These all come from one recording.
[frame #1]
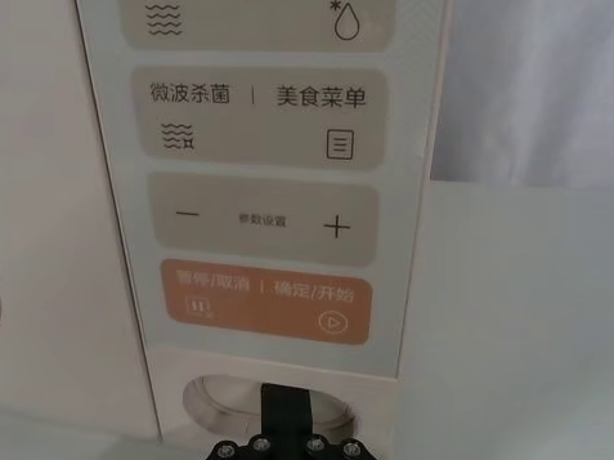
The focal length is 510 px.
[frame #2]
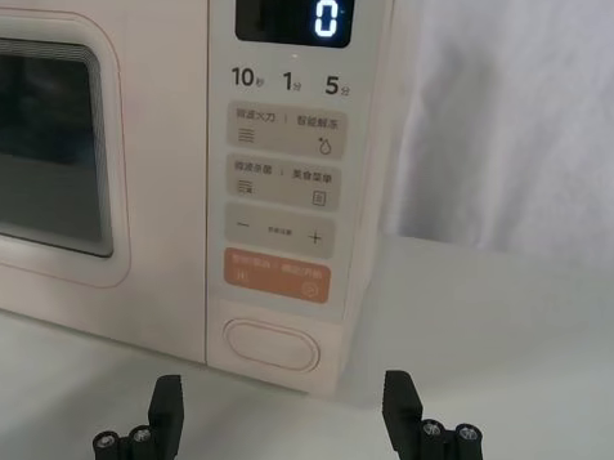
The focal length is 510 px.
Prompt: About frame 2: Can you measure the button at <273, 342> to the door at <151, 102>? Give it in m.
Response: 0.147 m

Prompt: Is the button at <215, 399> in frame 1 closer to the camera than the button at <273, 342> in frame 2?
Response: yes

